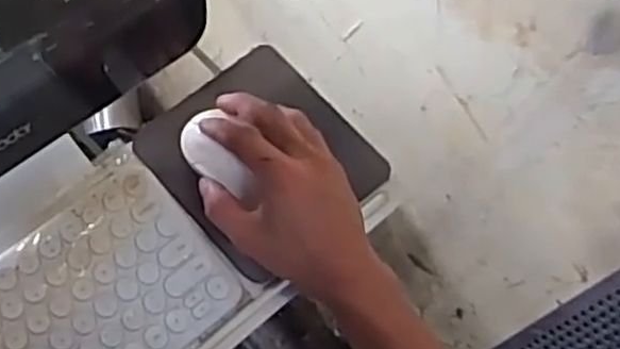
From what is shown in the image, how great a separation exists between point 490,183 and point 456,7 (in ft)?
0.76

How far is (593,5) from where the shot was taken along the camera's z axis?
0.73m

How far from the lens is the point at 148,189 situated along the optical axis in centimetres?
55.1

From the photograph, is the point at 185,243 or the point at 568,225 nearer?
the point at 185,243

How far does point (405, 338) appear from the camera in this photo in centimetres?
52.5

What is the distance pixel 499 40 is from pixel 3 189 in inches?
20.24

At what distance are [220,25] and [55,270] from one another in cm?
75.4

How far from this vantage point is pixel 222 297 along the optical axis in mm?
540

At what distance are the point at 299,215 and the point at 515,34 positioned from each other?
0.38 m

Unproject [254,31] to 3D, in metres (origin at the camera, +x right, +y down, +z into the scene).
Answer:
(-0.087, -0.213, 1.177)

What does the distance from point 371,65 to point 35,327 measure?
0.62 m

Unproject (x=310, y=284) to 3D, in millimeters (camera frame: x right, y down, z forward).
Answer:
(-1, 76, 536)

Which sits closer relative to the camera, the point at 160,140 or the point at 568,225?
the point at 160,140

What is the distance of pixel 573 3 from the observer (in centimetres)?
73.4

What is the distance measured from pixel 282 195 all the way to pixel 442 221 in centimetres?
59.7

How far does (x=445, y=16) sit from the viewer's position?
2.826ft

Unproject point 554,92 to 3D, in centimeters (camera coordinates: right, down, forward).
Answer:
(22.8, -7.7, 80.3)

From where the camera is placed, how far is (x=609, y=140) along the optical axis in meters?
0.79

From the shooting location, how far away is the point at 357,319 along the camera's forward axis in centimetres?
52.6

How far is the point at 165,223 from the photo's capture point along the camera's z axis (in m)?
0.55
